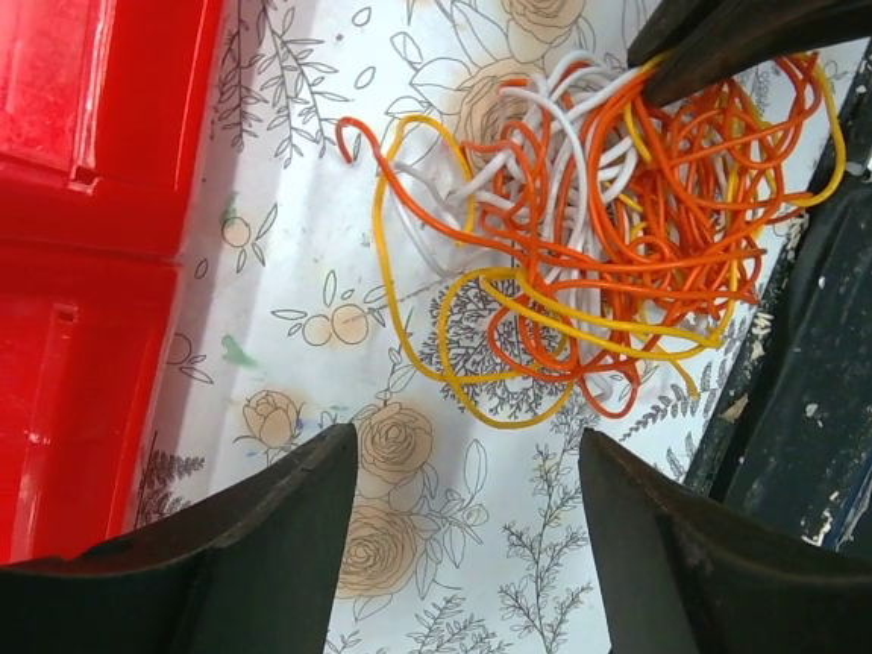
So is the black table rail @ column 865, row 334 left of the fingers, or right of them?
right
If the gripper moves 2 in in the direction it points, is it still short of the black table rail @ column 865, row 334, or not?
yes
